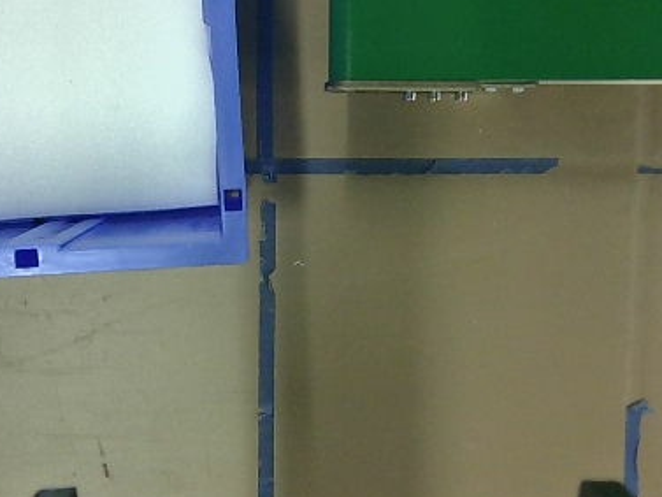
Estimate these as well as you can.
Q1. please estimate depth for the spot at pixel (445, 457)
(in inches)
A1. About 21.3 inches

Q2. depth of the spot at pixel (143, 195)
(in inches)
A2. About 18.5 inches

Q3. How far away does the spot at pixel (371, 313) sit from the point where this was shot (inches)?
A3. About 20.6 inches

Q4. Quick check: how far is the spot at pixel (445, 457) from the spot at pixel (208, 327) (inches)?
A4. About 6.9 inches

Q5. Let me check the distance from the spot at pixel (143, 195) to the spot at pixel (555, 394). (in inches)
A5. About 11.5 inches

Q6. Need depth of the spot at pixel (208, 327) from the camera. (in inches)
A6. About 20.2 inches

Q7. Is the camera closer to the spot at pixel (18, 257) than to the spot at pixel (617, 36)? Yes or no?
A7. Yes

